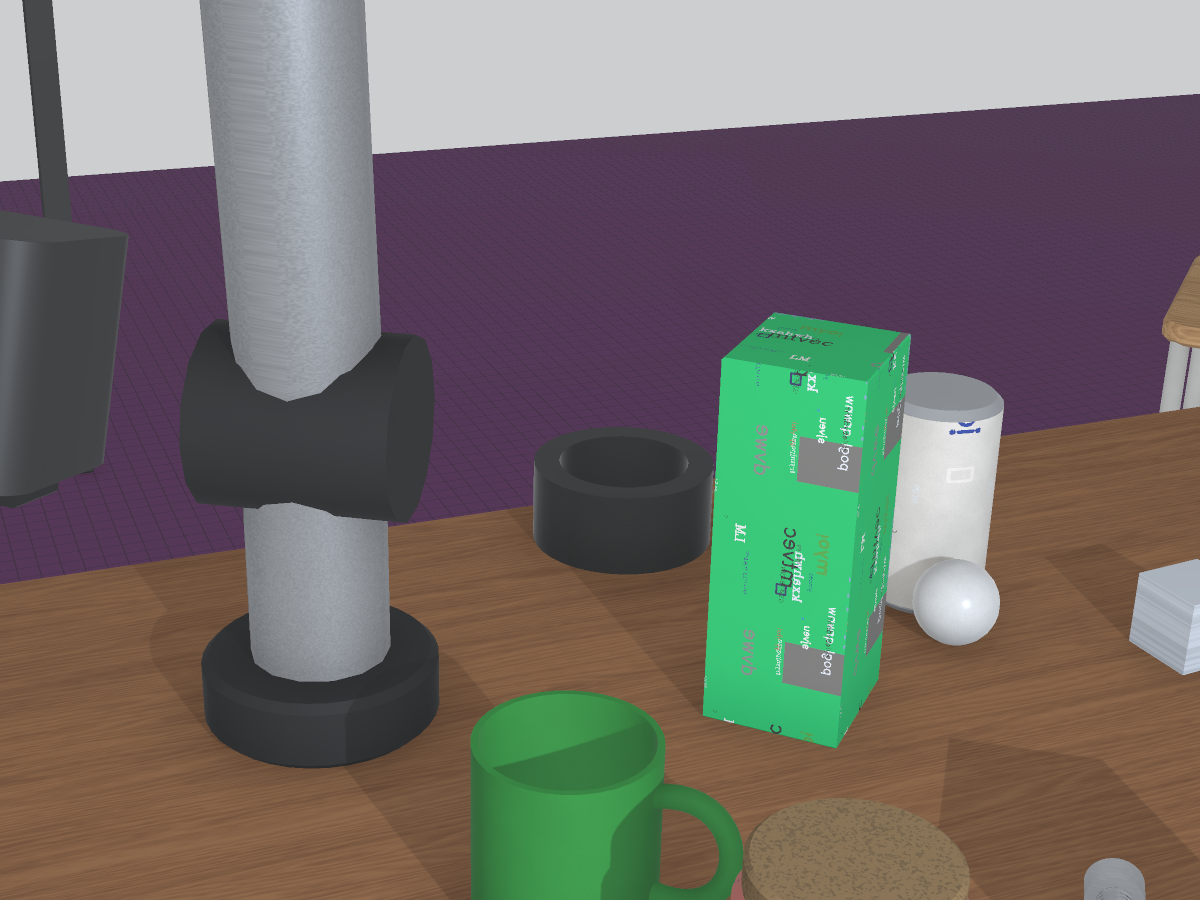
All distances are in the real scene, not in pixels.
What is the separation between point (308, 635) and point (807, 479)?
0.243 meters

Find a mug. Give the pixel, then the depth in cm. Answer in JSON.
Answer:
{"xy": [580, 825], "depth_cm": 71.3}

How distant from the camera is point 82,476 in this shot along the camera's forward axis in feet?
10.476

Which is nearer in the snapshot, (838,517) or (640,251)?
(838,517)

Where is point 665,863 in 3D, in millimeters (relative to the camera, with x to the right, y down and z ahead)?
(29, 180, 808)

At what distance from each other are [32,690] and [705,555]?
0.386 meters

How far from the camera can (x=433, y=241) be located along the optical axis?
4.530 m

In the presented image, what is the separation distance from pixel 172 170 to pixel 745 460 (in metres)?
4.474

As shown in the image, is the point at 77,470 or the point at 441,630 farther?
the point at 441,630

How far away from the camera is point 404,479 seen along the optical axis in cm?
84.7

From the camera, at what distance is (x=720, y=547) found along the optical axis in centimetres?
88.2

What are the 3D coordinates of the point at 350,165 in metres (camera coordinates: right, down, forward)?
(-0.105, -0.120, 0.780)

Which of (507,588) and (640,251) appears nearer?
(507,588)

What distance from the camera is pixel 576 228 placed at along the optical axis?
466.4 cm

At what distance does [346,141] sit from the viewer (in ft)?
2.540

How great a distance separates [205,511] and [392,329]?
951 mm

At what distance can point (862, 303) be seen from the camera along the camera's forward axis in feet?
13.677

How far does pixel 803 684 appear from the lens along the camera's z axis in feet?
2.921
